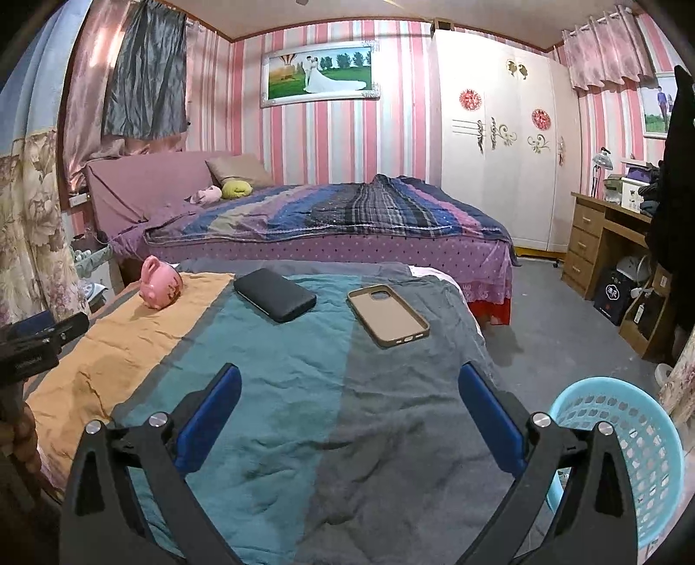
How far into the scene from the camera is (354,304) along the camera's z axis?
39.9 cm

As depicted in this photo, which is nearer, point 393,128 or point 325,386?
point 325,386

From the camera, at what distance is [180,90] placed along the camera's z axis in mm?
1447

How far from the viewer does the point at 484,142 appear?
1.820 m

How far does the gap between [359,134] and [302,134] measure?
611mm

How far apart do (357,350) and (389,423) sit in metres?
0.115

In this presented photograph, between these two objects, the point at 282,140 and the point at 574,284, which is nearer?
the point at 574,284

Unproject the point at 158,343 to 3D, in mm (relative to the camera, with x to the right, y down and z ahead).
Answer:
(-279, 85, 315)

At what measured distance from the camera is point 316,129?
8.187 feet

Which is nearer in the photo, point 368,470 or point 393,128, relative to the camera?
point 368,470

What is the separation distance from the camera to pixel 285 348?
323 mm

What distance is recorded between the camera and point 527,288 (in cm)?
154.7

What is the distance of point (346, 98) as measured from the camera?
7.581ft

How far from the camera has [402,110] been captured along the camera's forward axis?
2298 millimetres

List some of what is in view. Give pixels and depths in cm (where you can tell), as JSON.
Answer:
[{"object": "blanket", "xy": [304, 391], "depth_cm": 25.9}, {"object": "basket", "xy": [625, 452]}, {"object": "phone case", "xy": [388, 315], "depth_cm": 37.6}]

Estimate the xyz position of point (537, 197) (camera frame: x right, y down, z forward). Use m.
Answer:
(1.724, -0.807, 1.904)

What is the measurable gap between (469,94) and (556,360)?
2.098 m

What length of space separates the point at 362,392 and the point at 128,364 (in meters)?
0.315
